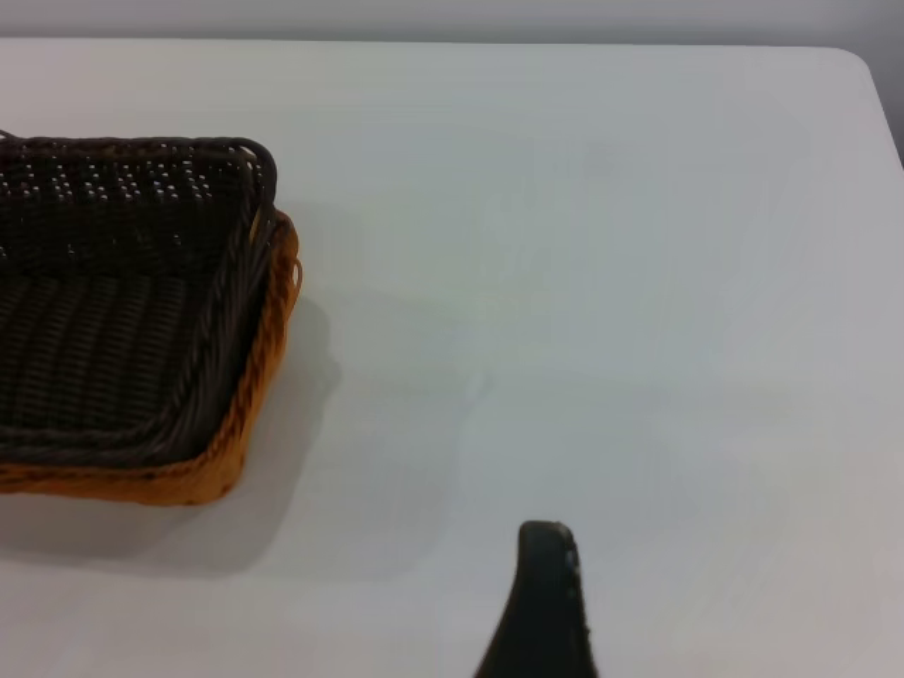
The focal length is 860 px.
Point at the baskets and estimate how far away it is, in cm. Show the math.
Pixel: (129, 325)
Edges: (151, 139), (151, 504)
Span in the image = 504 - 139 = 365 px
Physical span ~ 21.5 cm
Depth = focal length * physical span / span in the image = 860 * 21.5 / 365 = 50.7 cm
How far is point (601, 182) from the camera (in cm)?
63.5
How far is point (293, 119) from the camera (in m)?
0.677
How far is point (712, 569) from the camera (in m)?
0.478
